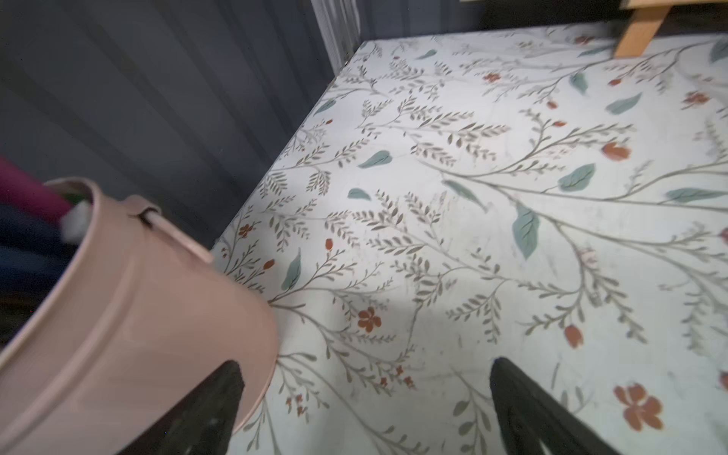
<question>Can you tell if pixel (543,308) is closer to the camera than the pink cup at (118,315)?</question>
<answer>Nope</answer>
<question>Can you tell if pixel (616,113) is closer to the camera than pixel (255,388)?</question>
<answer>Nope</answer>
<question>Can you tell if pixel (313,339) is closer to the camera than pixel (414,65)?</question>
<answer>Yep</answer>
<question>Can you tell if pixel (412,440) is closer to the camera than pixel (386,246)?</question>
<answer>Yep</answer>
